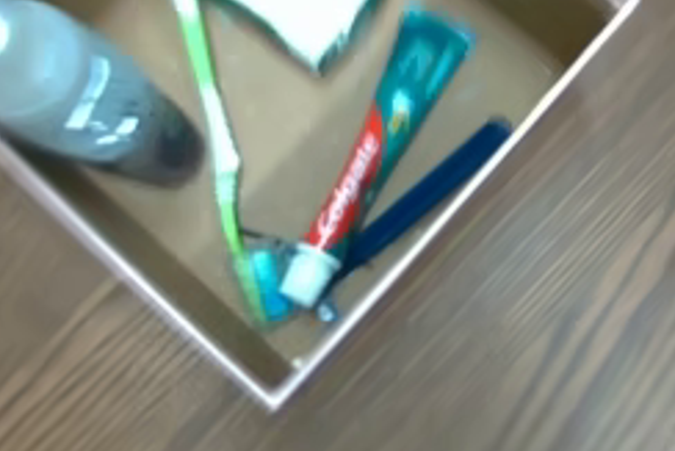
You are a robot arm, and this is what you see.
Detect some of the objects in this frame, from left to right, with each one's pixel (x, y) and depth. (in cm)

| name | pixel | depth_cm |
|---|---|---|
| red toothpaste tube | [427, 51] | 40.1 |
| dark blue pen | [449, 175] | 39.5 |

